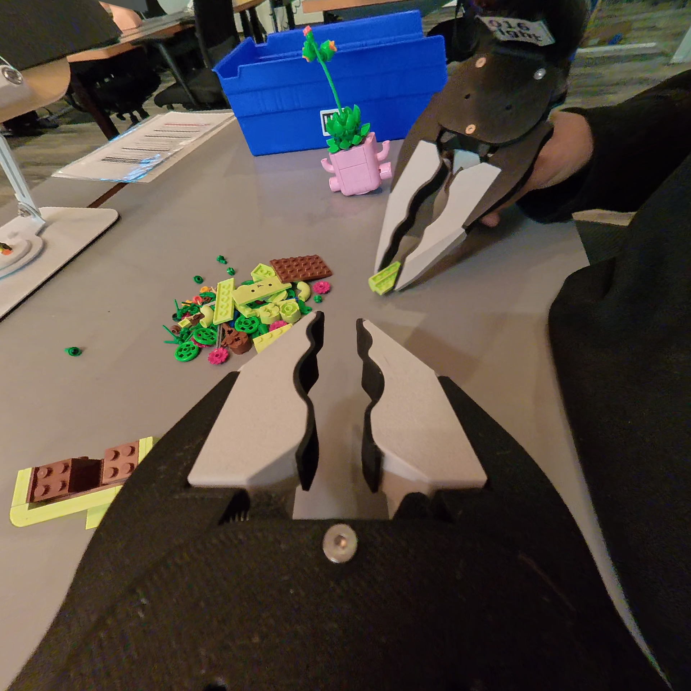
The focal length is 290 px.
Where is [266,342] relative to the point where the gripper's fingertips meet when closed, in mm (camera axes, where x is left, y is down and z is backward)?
(60, 12, -65)

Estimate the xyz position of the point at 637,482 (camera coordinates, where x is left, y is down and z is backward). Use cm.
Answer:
(-12.7, 5.9, -12.6)

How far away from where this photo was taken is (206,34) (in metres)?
1.58

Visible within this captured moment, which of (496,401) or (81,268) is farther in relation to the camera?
(81,268)

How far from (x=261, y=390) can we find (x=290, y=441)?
0.02 meters

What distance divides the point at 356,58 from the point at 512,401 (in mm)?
423

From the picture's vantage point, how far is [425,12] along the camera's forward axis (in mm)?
1171

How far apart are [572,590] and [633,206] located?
0.34 metres

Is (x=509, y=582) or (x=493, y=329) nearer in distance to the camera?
(x=509, y=582)

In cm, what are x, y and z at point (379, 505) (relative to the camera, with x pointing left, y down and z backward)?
(-1.8, 8.6, -15.5)

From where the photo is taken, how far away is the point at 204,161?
45.8cm

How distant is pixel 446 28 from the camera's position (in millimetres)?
1326

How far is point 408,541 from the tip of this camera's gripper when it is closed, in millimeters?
114

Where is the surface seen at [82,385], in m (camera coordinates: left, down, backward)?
(0.202, 0.031, -0.223)

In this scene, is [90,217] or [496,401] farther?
[90,217]

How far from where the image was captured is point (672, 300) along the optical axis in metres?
0.14

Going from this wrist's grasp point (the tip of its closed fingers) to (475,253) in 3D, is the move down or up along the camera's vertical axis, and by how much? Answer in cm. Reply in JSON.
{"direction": "up", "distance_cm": 7.0}

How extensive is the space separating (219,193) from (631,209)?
0.45 m

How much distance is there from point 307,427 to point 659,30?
5.22 m

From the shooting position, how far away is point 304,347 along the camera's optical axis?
0.11m

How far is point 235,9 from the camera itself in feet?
7.99

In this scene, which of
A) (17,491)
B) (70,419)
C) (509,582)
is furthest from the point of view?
(70,419)

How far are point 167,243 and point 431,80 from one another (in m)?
0.38

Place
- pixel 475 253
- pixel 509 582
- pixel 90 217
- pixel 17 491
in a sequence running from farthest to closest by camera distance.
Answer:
pixel 90 217 → pixel 475 253 → pixel 17 491 → pixel 509 582

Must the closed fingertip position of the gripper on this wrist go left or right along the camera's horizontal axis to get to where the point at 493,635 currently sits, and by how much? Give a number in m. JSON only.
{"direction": "right", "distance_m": 0.021}

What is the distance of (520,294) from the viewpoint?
23.0 centimetres

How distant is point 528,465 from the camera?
6.7 centimetres
